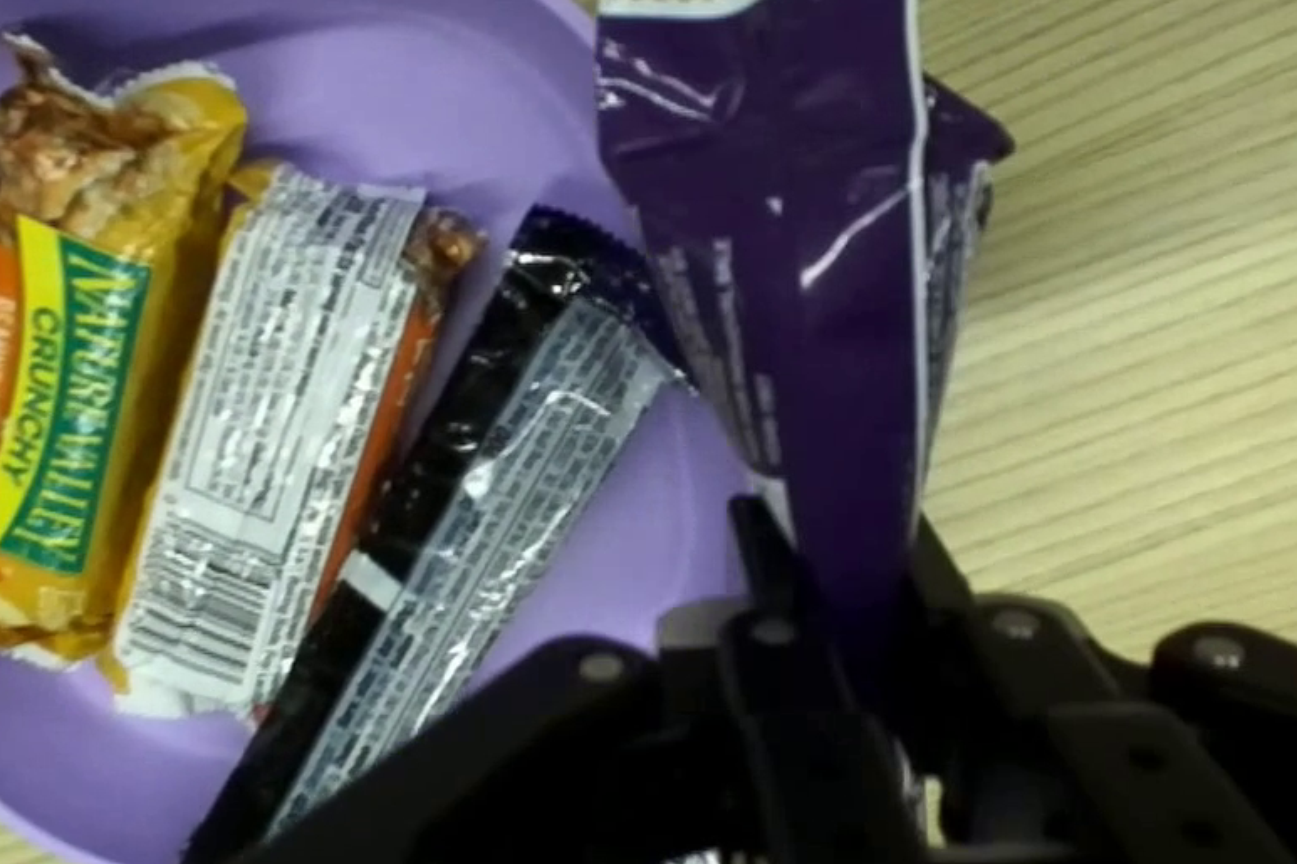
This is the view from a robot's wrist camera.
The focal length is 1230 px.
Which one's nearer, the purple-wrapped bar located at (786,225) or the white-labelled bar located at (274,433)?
purple-wrapped bar
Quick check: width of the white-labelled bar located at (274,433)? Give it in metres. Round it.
0.04
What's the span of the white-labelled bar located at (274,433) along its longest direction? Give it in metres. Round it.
0.11
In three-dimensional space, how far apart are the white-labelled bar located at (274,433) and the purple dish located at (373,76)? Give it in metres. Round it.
0.07
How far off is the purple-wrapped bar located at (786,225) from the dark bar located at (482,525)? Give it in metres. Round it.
0.12
